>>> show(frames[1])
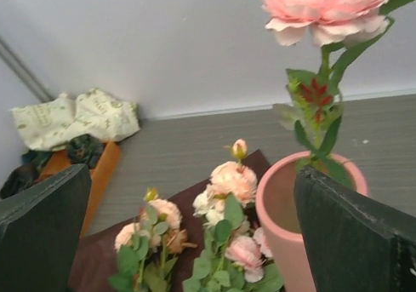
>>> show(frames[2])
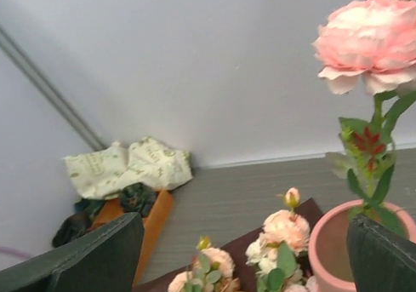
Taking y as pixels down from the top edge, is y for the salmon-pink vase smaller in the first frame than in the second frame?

yes

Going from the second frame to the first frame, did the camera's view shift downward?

yes

